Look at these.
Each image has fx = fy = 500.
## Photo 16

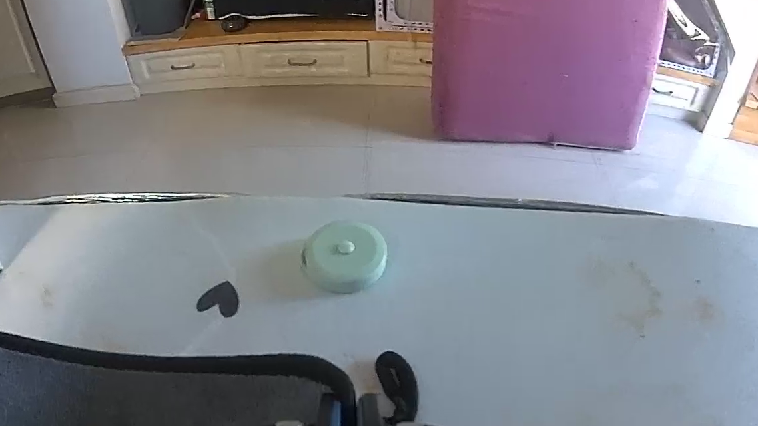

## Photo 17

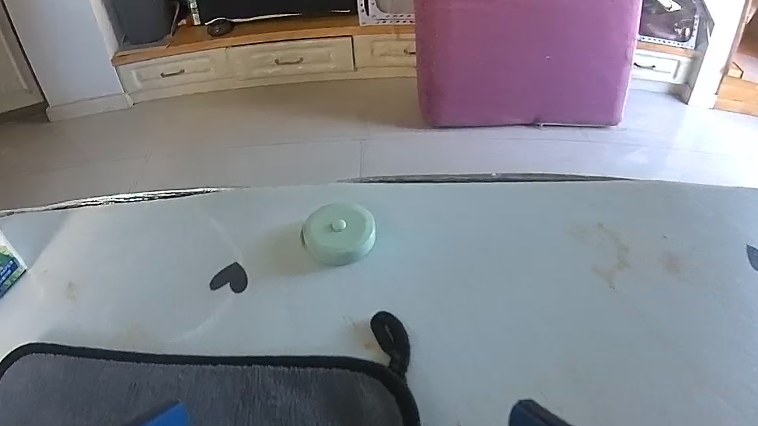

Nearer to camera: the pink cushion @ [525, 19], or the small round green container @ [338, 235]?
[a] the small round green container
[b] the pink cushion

a

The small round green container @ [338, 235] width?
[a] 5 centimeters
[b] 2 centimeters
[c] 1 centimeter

a

